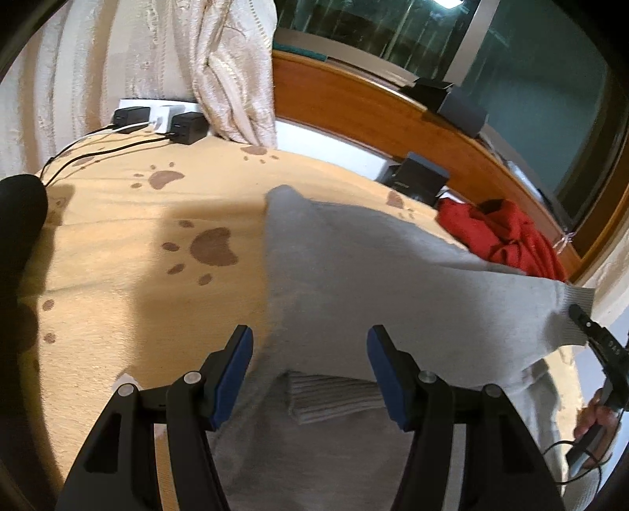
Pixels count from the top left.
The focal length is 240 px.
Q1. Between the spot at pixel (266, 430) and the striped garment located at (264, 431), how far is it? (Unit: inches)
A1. no striped garment in view

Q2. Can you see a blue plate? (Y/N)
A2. N

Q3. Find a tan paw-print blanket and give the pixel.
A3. (130, 244)

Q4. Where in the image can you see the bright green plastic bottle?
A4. not in view

